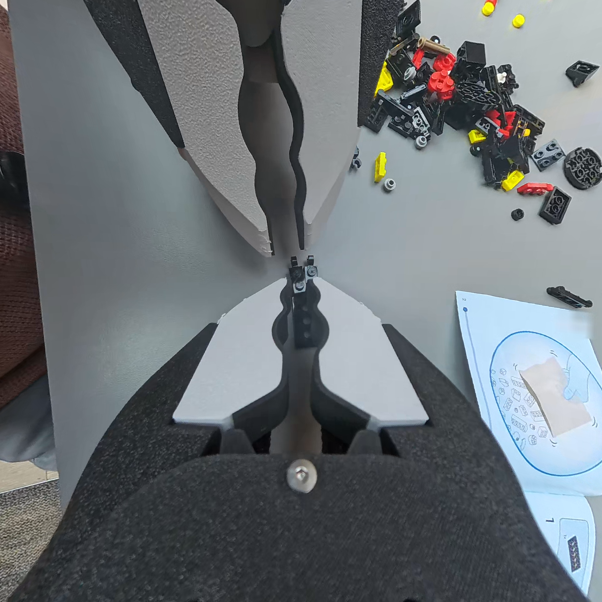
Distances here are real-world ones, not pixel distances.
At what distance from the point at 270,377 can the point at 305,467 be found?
27mm

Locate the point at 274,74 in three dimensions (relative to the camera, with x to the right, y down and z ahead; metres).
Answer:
(-0.013, -0.113, 0.127)

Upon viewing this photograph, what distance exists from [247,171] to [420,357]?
92mm

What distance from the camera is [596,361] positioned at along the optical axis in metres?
0.17

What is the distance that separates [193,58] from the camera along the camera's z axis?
0.08 metres

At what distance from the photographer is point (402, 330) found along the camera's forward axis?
6.38 inches

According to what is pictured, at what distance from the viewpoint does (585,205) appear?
0.641 ft

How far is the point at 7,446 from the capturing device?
22.4 cm

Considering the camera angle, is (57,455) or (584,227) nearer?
(57,455)

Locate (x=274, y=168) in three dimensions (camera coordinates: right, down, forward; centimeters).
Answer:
(-1.7, -8.4, 15.9)

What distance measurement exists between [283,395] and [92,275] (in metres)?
0.13

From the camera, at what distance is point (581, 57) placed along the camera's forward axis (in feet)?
0.69

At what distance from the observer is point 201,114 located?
86mm

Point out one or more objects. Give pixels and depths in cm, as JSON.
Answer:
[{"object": "grey table", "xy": [130, 228], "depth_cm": 14.2}]

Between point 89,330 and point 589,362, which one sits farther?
point 589,362

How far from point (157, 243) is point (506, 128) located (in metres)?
0.25

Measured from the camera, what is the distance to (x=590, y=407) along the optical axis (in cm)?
15.5

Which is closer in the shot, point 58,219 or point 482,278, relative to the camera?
point 58,219
